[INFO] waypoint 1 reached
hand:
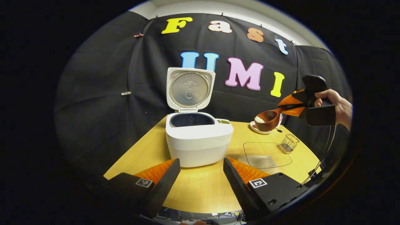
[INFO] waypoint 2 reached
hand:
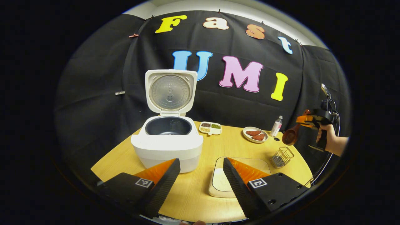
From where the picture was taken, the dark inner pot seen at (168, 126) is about 49.9 centimeters away.
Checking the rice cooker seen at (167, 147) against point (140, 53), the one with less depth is the rice cooker seen at (167, 147).
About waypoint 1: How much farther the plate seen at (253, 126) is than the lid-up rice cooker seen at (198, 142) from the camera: 47.3 centimeters.
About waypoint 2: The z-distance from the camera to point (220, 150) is 49.4 centimeters.
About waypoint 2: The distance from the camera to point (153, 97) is 44.0 centimeters.
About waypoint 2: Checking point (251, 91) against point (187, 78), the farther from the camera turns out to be point (251, 91).
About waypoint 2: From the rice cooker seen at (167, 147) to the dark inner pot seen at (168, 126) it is 27.0 centimeters.
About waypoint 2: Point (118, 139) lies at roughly 73.0 centimeters from the camera.
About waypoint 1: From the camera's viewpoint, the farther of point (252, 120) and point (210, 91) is point (252, 120).
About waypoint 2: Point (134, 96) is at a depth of 79.1 centimeters.
